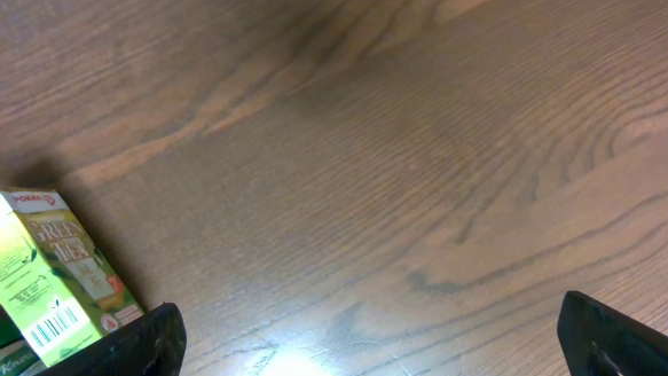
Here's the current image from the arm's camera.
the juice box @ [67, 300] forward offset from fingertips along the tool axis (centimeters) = 11.3
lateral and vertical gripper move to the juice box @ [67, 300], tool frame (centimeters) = 19.0 to the left, then 8.9 down
